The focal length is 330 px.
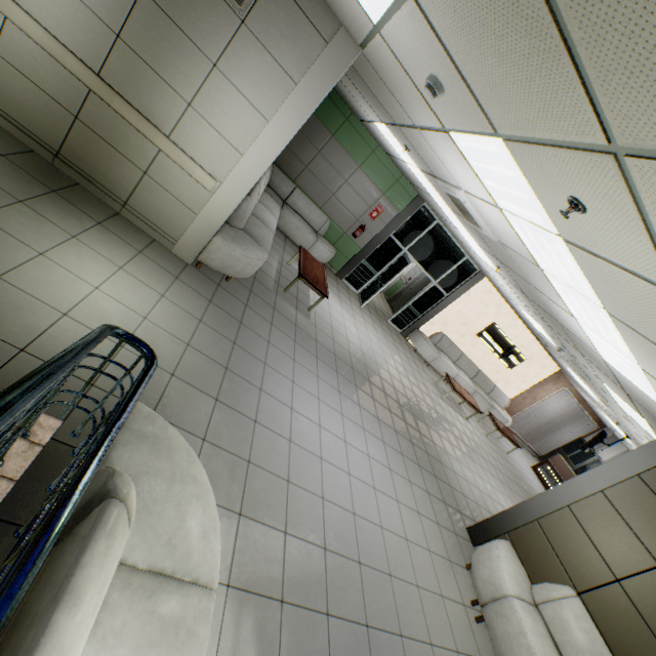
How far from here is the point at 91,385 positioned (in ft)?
8.35

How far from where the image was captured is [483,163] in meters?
2.87

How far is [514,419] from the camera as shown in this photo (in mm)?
14352

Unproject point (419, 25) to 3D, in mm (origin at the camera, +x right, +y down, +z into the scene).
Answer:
(559, -1847, 2000)

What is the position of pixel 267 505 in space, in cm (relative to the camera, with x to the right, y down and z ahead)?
(-56, 163, 301)

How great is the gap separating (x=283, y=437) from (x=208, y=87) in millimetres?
3967

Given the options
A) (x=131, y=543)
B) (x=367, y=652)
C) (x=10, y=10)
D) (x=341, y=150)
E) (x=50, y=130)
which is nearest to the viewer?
(x=131, y=543)

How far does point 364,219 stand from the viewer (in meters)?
9.45

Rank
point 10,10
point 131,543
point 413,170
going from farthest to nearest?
point 413,170 → point 10,10 → point 131,543

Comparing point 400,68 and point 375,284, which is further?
point 375,284

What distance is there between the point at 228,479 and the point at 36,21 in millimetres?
4754

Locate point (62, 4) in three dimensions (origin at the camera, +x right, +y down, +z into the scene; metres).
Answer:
(-2.58, -3.13, 3.18)

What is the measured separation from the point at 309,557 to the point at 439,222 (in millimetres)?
9081

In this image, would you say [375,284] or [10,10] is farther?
[375,284]

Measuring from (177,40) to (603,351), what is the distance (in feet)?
20.3

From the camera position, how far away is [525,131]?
1885 millimetres

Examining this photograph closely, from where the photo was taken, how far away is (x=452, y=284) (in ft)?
35.4

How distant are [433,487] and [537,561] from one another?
1.66m

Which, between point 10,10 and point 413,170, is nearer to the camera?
point 10,10

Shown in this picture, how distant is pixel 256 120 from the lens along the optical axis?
3777 millimetres

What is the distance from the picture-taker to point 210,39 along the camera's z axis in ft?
11.1

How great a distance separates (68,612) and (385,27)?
11.9ft

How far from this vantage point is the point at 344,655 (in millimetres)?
2639
